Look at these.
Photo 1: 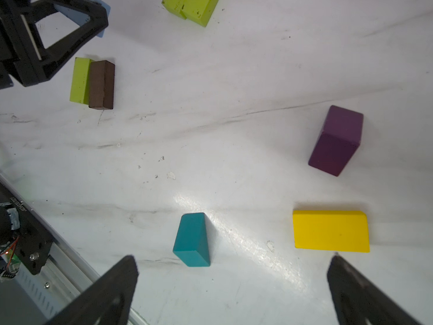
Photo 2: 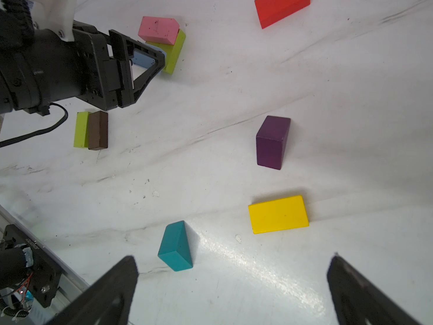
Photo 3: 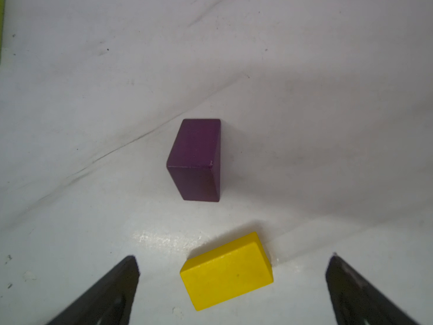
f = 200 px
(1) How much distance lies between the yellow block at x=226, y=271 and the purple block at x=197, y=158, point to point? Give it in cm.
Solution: Close to 7.7 centimeters.
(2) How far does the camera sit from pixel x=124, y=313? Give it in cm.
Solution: About 9.0 centimeters from the camera.
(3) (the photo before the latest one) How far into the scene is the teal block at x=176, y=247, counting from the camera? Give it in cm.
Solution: It's about 25.0 centimeters away.
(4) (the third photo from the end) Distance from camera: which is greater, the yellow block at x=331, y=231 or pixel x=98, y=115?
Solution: Pixel x=98, y=115 is deeper.
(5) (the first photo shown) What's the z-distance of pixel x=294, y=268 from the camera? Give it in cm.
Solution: Roughly 19.6 centimeters from the viewpoint.
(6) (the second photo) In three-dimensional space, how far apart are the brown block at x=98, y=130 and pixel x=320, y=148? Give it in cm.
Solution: Close to 34.5 centimeters.
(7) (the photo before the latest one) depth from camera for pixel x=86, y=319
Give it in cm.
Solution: Its depth is about 6.9 centimeters.
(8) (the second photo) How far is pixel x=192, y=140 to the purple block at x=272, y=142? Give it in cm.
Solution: That's roughly 12.1 centimeters.
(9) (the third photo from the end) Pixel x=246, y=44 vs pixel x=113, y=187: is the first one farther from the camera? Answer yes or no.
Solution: No.
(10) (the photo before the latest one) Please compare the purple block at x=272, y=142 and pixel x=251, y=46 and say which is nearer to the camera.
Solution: The purple block at x=272, y=142, it seems.
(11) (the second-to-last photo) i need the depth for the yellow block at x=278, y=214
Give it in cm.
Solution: Approximately 20.9 centimeters.
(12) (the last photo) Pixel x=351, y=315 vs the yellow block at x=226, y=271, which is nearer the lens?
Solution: It's pixel x=351, y=315.
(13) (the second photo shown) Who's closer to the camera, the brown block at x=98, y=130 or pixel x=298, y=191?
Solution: Pixel x=298, y=191 is closer.
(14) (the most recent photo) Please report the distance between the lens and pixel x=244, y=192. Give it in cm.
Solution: Its depth is about 14.6 centimeters.
